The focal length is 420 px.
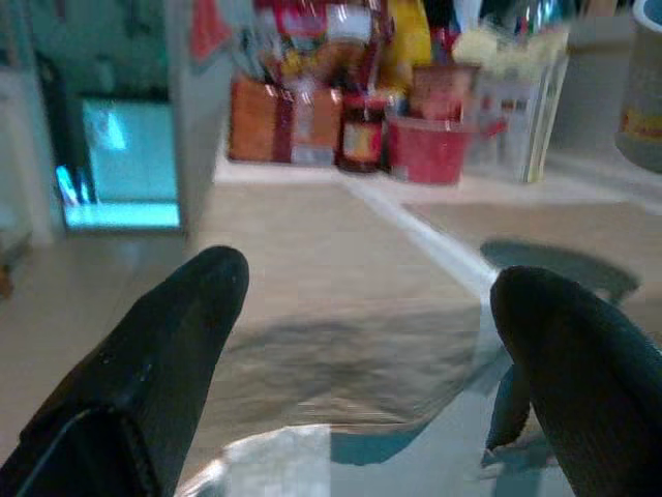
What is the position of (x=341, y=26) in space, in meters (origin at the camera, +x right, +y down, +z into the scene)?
(0.011, -0.300, 0.567)

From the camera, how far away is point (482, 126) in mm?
629

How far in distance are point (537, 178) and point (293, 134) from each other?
0.380 metres

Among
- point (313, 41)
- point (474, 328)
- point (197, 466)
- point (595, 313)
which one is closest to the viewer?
point (595, 313)

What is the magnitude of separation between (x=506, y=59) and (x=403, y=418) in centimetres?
53.8

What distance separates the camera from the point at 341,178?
0.572 m

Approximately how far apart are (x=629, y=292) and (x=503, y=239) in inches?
4.31

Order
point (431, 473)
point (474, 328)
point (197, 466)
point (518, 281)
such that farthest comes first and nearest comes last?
1. point (431, 473)
2. point (474, 328)
3. point (197, 466)
4. point (518, 281)

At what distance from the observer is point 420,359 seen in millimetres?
253

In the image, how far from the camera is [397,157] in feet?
1.917

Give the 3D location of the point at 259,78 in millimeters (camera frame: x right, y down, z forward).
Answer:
(-107, -243, 601)

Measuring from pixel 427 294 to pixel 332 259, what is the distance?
74 millimetres

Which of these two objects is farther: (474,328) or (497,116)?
(497,116)

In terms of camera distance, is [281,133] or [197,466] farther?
[281,133]

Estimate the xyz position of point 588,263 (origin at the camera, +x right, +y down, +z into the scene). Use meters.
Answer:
(0.202, 0.012, 0.333)

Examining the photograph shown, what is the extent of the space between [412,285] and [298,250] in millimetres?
90

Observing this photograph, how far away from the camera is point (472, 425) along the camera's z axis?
12.64 inches

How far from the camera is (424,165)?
56.4 cm

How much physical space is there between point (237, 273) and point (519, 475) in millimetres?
374

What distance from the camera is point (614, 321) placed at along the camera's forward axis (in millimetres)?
70

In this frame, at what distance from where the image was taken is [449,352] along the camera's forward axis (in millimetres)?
258

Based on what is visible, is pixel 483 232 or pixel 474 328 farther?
pixel 483 232

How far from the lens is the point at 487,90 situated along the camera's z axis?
605 mm
